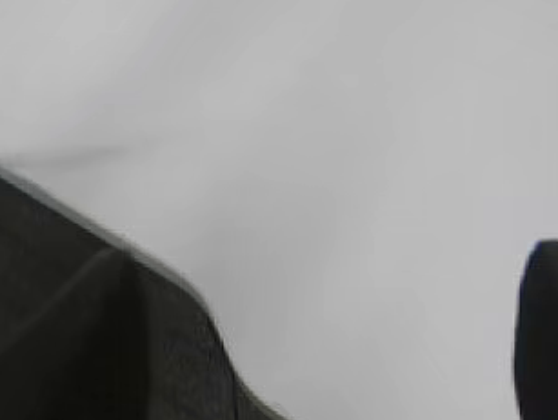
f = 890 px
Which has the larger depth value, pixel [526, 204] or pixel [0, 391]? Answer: pixel [526, 204]
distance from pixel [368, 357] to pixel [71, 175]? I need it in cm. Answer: 14.8 centimetres
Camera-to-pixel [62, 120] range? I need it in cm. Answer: 39.9 centimetres
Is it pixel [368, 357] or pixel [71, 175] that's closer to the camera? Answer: pixel [368, 357]
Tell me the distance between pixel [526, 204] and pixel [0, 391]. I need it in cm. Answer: 29.4 centimetres
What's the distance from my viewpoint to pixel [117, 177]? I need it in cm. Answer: 38.1 centimetres
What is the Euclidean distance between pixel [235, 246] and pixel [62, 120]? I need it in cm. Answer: 10.3 centimetres
